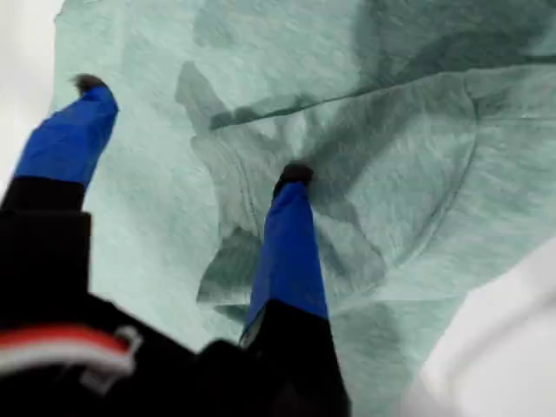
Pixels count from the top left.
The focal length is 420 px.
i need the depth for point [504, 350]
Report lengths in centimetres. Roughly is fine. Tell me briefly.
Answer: In camera coordinates, point [504, 350] has a depth of 15 centimetres.
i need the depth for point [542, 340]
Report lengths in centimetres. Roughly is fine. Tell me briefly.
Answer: In camera coordinates, point [542, 340] has a depth of 14 centimetres.
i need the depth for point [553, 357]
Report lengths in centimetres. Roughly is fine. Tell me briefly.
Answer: In camera coordinates, point [553, 357] has a depth of 14 centimetres.
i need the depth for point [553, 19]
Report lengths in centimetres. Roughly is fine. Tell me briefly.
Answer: In camera coordinates, point [553, 19] has a depth of 11 centimetres.
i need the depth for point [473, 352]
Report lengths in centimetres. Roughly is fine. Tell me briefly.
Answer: In camera coordinates, point [473, 352] has a depth of 16 centimetres.
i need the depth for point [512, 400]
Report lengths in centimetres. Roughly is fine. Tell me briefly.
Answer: In camera coordinates, point [512, 400] has a depth of 15 centimetres.
